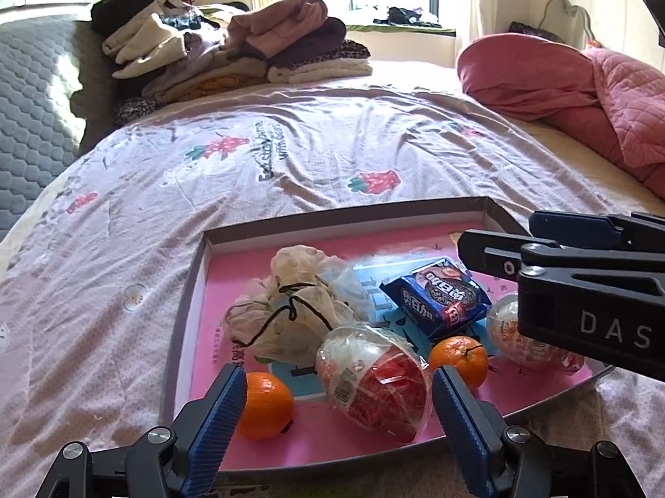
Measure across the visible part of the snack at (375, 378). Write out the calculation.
Physical size ≈ 5.1 cm
Opposite edges: (356, 422), (395, 334)
Size in the image = √((395 − 356)² + (422 − 334)²) = 96 px
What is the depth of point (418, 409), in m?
0.155
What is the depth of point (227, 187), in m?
0.406
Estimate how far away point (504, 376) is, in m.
0.197
